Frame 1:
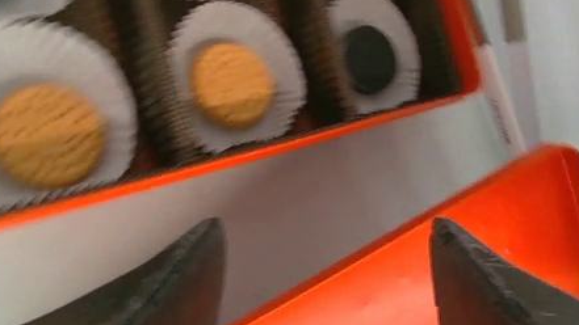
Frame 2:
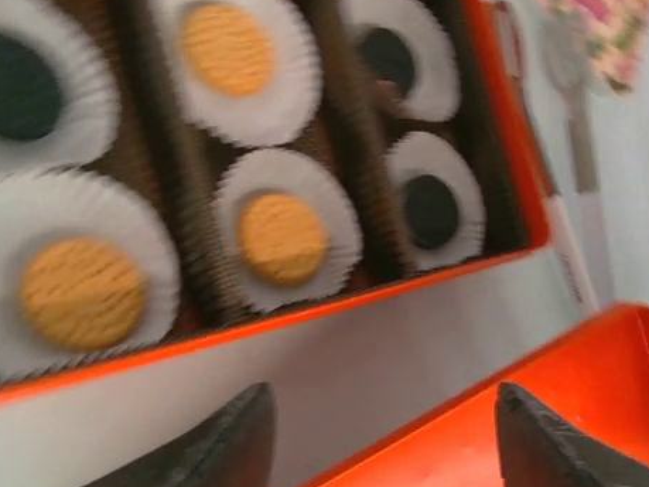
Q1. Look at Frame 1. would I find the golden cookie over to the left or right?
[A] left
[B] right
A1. [A] left

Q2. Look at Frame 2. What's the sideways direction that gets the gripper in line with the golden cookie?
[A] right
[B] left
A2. [B] left

